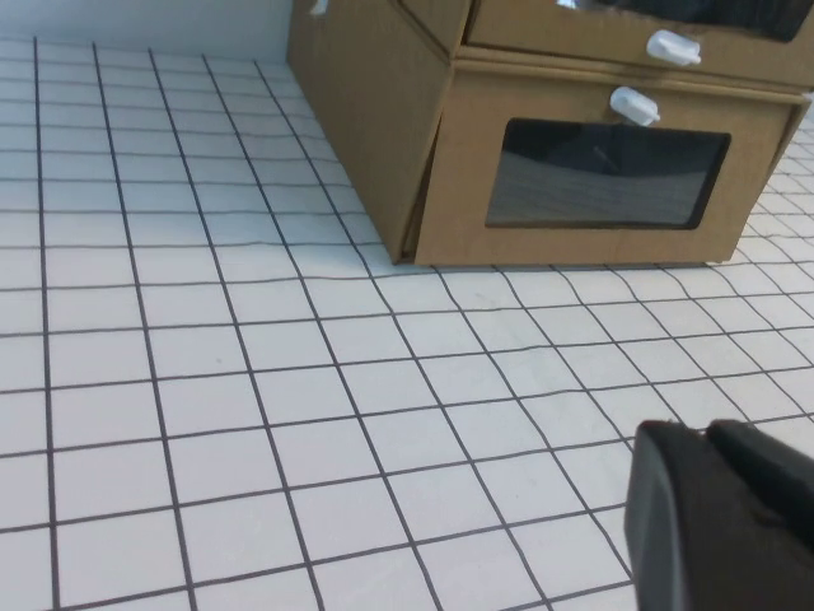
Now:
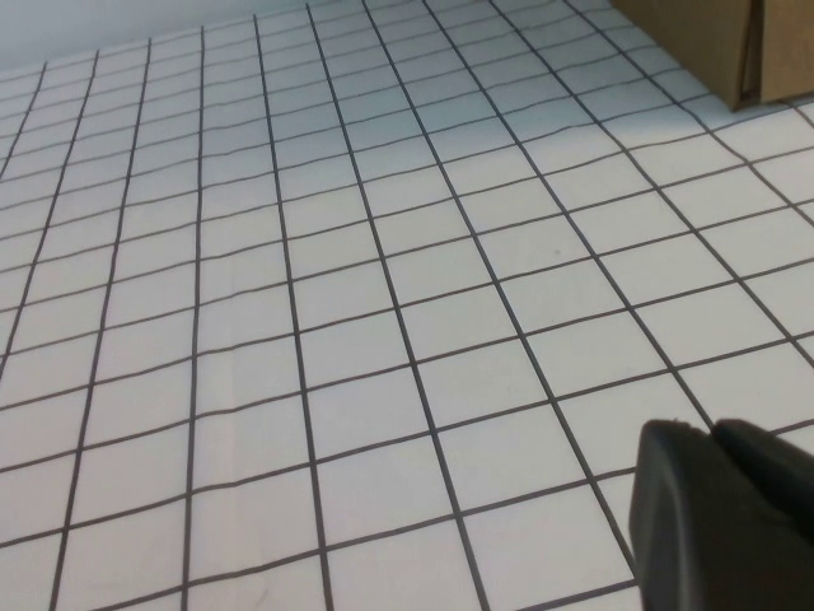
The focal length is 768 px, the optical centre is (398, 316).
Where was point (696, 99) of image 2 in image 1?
[368, 245]
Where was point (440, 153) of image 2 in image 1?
[134, 236]
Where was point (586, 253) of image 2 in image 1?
[244, 368]
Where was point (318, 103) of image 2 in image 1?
[19, 149]
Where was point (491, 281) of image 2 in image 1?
[150, 379]
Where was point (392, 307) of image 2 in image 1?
[43, 387]
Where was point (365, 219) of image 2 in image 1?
[39, 288]
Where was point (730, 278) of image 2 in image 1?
[353, 413]
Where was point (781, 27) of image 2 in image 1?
[438, 210]
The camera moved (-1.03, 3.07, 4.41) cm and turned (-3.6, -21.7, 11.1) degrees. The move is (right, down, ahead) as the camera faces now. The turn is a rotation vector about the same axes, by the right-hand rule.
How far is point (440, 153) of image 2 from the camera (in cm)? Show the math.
Same point in image 1: (134, 236)
Lens distortion: small
Without the rotation = (134, 236) rotated by (3.6, 21.7, -11.1) degrees = (418, 215)
Shift in y = 215 − 153 = 62 px
Pixels from centre = 215 − 316 = -101 px
Depth = (focal length × move down − pixels from centre × move ahead) ÷ shift = (768 × 3.07 − (-101) × 4.41) ÷ 62 = (2357.76 − (-445.41)) ÷ 62 = 2803.17 ÷ 62 = 45.2 cm
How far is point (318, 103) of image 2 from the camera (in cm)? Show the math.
Same point in image 1: (19, 149)
Lens distortion: small
Without the rotation = (19, 149) rotated by (3.6, 21.7, -11.1) degrees = (307, 161)
Shift in y = 161 − 103 = 58 px
Pixels from centre = 161 − 316 = -155 px
Depth = (focal length × move down − pixels from centre × move ahead) ÷ shift = (768 × 3.07 − (-155) × 4.41) ÷ 58 = (2357.76 − (-683.55)) ÷ 58 = 3041.31 ÷ 58 = 52.4 cm
